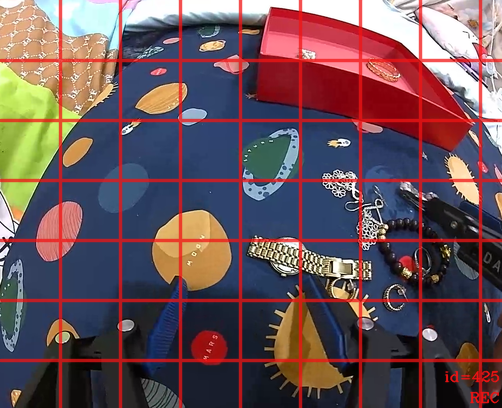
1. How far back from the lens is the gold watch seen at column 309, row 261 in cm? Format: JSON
{"answer_cm": 12.8}
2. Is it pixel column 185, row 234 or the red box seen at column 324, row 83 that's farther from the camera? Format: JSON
{"answer": "red box seen at column 324, row 83"}
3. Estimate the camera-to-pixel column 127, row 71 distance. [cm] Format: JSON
{"answer_cm": 23.8}
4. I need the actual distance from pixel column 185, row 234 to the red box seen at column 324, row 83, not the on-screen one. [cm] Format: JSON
{"answer_cm": 16.1}
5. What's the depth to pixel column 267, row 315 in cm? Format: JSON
{"answer_cm": 11.4}
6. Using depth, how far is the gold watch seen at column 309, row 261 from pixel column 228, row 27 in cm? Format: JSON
{"answer_cm": 40.0}
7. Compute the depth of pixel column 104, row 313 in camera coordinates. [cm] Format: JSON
{"answer_cm": 10.4}
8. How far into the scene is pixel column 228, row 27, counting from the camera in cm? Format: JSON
{"answer_cm": 32.2}
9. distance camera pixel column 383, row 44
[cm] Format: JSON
{"answer_cm": 29.0}
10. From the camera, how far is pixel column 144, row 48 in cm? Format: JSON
{"answer_cm": 36.4}
